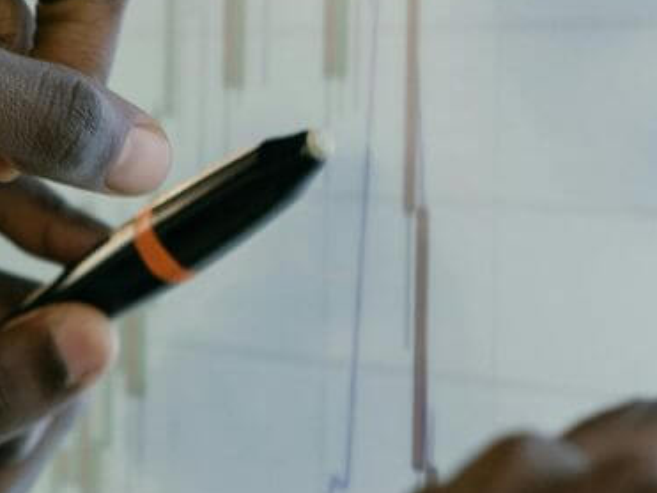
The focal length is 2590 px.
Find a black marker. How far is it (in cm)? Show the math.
Location: (188, 227)
Opposite edges: (25, 311), (319, 144)
Size in the image = √((319 - 25)² + (311 - 144)²) = 338 px
Real size ≈ 7.8 cm
Depth = focal length × real size / size in the image = 2590 × 7.8 / 338 = 59.8 cm
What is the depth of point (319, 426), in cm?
62.9
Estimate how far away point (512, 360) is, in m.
0.592
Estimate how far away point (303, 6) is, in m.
0.629
